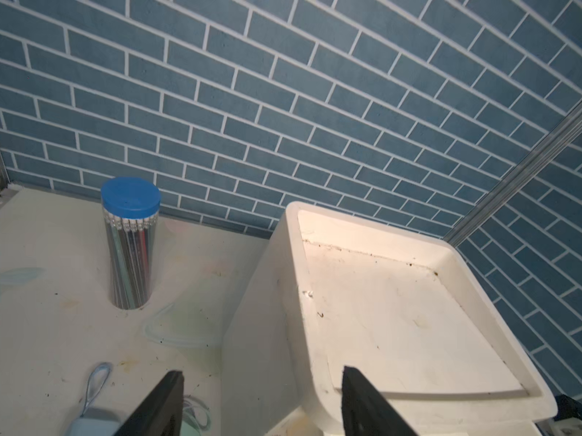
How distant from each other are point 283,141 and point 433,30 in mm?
312

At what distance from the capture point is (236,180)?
1.883 ft

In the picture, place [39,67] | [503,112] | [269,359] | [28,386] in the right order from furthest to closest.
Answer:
1. [503,112]
2. [39,67]
3. [28,386]
4. [269,359]

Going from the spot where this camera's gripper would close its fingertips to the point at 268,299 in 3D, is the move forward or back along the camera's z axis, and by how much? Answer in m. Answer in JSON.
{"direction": "forward", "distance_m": 0.162}

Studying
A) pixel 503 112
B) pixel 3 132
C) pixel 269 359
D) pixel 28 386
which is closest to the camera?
pixel 269 359

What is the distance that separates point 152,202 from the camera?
0.292m

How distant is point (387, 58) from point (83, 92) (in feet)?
1.838

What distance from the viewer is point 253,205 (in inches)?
24.51

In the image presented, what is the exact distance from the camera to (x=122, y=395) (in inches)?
11.35

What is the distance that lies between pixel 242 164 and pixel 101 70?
29.5 centimetres

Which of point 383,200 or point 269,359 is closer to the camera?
point 269,359

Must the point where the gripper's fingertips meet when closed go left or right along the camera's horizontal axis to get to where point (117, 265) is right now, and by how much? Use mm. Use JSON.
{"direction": "left", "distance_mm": 234}

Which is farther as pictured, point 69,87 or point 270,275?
point 69,87

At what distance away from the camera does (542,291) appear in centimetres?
63.8

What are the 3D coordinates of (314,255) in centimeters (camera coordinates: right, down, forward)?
(2.3, 4.0, 27.8)

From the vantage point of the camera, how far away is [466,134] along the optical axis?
627mm

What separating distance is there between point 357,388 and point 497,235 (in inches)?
32.93

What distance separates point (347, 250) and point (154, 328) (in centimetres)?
32.5

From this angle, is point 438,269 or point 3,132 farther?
point 3,132

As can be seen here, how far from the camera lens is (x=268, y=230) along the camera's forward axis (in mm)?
681

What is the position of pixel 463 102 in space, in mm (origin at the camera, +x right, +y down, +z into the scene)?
(354, -224, 576)

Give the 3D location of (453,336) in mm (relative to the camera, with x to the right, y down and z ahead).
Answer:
(171, 120, 279)

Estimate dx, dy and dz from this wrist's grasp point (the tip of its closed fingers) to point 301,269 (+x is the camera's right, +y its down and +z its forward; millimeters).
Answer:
(19, -13, 124)

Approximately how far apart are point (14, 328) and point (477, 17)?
0.861m

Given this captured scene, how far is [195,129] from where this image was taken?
49.1cm

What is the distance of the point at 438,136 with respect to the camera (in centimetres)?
61.3

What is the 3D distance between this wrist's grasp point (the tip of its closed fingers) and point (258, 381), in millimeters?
172
